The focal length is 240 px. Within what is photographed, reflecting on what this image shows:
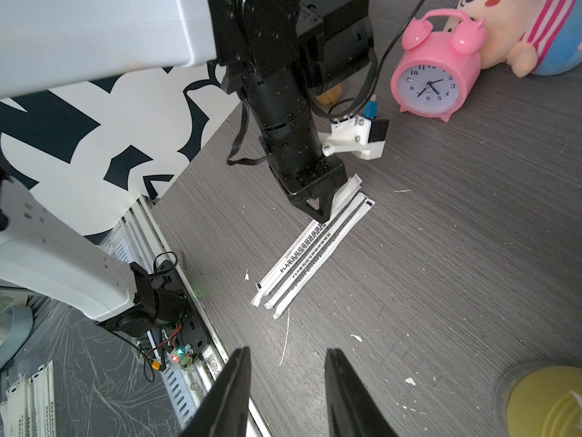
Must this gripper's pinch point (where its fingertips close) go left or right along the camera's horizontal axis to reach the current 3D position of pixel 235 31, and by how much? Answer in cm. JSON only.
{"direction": "left", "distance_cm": 3.9}

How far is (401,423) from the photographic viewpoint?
291 mm

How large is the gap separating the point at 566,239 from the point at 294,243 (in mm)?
343

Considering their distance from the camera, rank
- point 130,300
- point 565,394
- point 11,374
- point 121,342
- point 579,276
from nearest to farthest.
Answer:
point 565,394 < point 579,276 < point 130,300 < point 121,342 < point 11,374

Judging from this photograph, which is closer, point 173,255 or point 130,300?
point 130,300

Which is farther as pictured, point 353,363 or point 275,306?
point 275,306

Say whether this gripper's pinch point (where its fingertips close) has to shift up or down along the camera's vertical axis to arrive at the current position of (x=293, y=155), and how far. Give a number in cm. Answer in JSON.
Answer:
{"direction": "up", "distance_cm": 11.3}

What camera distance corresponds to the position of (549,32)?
29.2 centimetres

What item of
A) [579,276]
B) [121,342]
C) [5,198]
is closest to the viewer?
[5,198]

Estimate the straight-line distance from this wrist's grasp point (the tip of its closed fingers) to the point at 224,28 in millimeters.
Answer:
193

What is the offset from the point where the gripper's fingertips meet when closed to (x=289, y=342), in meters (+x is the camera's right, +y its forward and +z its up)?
(-0.003, 0.278, -0.126)

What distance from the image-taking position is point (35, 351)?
611 mm

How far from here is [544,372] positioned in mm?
230

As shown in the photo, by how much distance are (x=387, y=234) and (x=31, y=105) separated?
0.624 metres

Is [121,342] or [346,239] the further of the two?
[121,342]

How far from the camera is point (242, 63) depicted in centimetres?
19.0

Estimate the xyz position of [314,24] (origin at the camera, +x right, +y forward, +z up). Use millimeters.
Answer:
(19, 203, 149)

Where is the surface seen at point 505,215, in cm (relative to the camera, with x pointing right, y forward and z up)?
(27.3, 31.1, 0.3)

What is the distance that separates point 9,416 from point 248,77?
85.6 cm

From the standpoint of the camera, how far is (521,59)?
30.7 centimetres

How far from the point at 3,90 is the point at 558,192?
52.2 centimetres

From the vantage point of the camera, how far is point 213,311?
0.445 metres

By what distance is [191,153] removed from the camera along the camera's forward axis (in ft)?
2.169

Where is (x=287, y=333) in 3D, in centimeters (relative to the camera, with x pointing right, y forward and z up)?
(-0.6, 37.8, -16.6)

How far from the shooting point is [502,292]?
0.951ft

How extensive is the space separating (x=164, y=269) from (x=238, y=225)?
186 mm

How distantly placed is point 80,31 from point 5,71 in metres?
0.048
